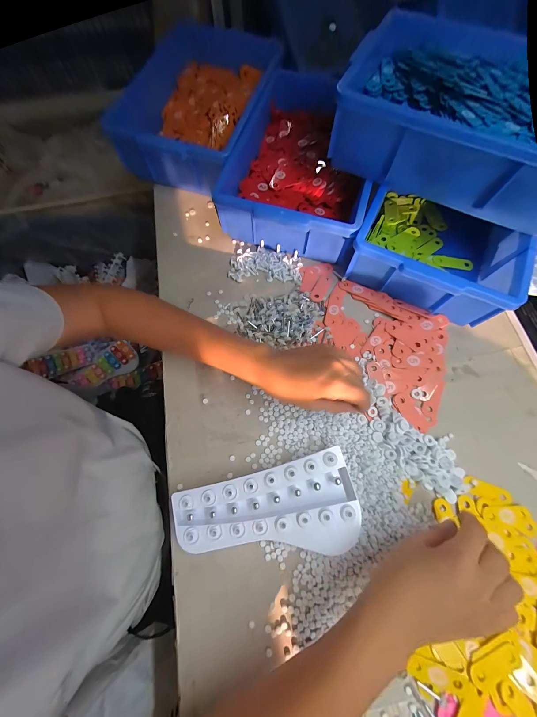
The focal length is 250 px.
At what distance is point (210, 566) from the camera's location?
327 mm

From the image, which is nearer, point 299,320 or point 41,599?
point 41,599

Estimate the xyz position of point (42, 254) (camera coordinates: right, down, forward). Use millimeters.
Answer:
(-806, -371, 897)

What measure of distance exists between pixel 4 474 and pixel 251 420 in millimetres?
259

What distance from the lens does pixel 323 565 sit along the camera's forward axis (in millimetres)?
322

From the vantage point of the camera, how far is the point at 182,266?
47.5 cm

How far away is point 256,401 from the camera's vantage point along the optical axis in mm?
391

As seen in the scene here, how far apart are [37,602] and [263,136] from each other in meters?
0.756

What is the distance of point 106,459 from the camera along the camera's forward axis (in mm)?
328

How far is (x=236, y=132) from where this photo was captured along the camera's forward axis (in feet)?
1.441

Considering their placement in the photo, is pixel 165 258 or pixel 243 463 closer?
pixel 243 463

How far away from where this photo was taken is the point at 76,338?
13.17 inches

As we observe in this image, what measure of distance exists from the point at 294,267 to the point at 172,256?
233mm

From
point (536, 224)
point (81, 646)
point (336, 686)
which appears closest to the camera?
point (336, 686)

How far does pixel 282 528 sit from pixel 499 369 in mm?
424

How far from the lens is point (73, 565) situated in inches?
9.79

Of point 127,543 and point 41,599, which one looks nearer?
point 41,599

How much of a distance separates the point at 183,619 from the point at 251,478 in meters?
0.182

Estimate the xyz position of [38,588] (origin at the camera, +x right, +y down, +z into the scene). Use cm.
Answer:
(-19.9, 19.9, 21.7)

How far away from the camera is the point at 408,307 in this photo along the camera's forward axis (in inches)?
17.06

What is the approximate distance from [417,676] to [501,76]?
2.615ft

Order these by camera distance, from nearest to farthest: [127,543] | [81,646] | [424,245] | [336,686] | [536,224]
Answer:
[336,686] → [81,646] → [127,543] → [536,224] → [424,245]

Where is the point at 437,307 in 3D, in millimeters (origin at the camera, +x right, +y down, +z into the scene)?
(276, -83, 410)
